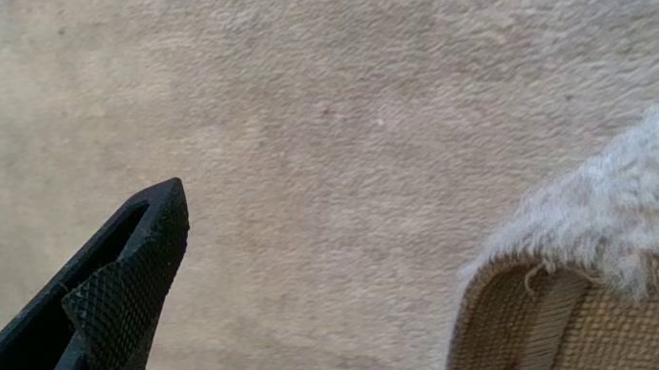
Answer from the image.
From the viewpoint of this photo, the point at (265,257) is 47.6 cm away.
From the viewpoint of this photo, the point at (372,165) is 41.2 cm away.
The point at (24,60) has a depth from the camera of 61.3 cm.
